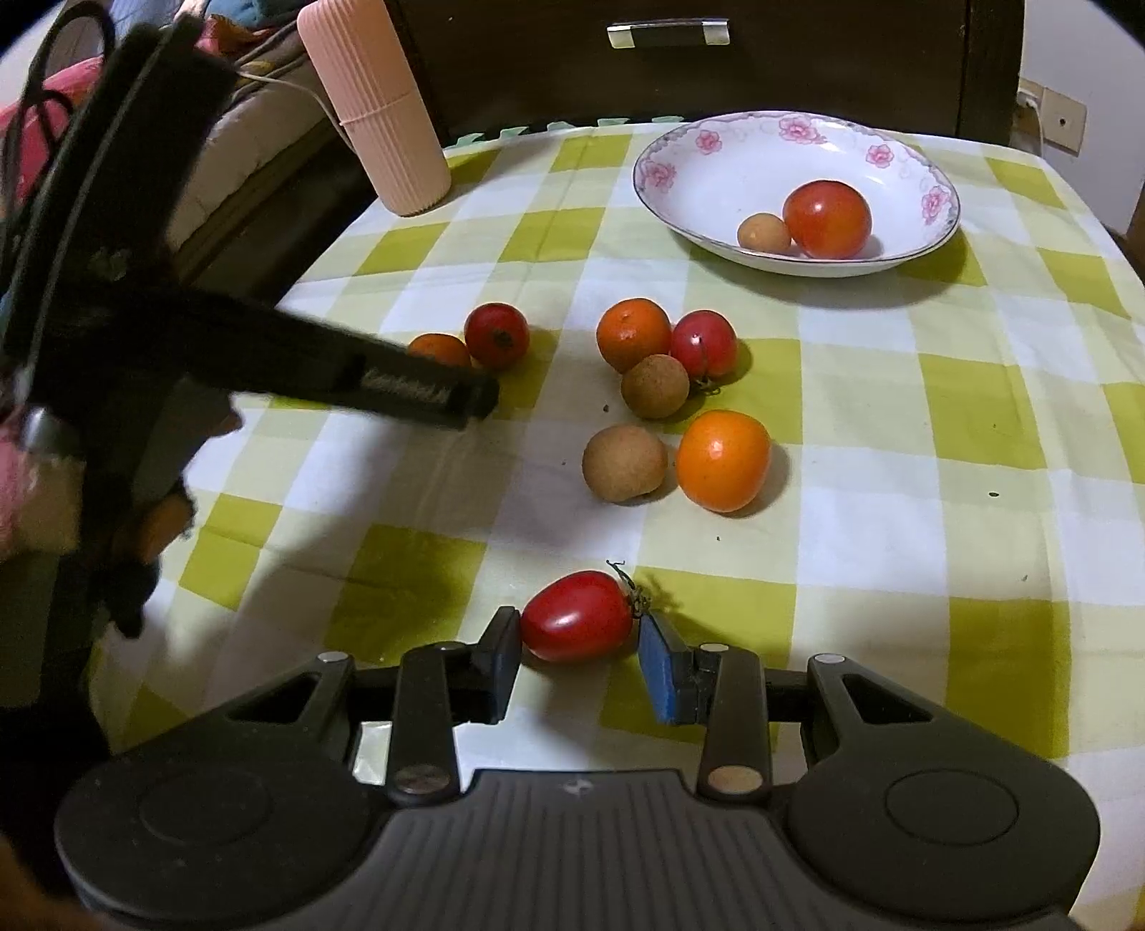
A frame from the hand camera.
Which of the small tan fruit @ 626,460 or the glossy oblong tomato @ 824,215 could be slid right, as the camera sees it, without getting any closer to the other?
the glossy oblong tomato
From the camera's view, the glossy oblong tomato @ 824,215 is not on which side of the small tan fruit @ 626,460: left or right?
left
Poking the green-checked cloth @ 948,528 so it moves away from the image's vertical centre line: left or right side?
left
